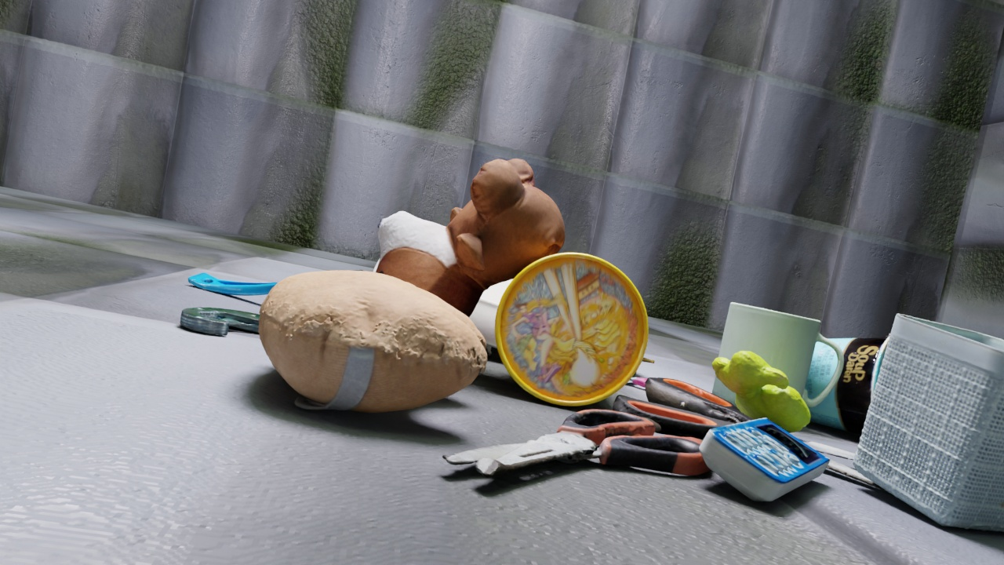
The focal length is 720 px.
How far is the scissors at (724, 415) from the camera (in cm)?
55.4
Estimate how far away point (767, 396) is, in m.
0.606
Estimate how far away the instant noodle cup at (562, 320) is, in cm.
60.7
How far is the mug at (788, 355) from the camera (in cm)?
69.9
